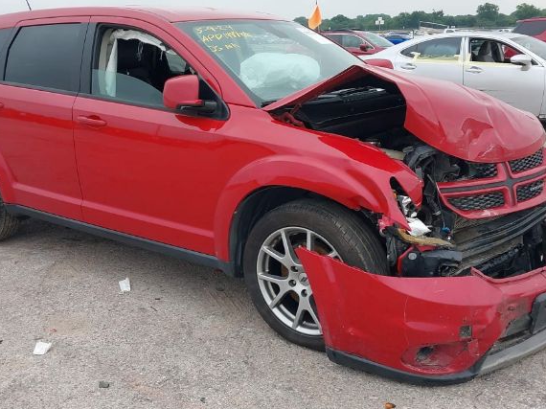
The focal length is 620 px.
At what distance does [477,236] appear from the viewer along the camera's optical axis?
10.2 ft

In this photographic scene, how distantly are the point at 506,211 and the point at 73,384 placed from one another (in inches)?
89.6

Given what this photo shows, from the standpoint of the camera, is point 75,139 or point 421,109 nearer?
point 421,109

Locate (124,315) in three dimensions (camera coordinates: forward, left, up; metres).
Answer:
(3.64, 0.88, -0.66)

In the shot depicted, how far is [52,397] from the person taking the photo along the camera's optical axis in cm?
285

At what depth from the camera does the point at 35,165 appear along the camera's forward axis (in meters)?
4.20

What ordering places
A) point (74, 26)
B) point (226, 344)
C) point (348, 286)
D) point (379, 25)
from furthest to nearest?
point (379, 25), point (74, 26), point (226, 344), point (348, 286)

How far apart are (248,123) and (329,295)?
100 centimetres

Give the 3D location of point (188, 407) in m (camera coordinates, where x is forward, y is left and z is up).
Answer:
(2.77, 0.38, -0.90)

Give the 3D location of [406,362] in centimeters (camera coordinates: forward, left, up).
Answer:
(280, -59, -70)

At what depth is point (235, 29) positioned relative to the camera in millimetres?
3839

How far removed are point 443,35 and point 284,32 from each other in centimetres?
639

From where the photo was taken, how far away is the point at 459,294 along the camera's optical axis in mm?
2648

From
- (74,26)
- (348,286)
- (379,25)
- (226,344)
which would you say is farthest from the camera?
(379,25)

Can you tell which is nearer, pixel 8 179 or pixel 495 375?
pixel 495 375

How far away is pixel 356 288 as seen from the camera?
2.76 meters

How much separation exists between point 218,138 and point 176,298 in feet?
3.76

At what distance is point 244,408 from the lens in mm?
2766

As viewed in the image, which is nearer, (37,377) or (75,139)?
(37,377)

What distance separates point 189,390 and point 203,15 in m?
2.30

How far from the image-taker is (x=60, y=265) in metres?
4.39

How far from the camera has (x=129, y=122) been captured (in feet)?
11.8

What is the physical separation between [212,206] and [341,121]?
874 millimetres
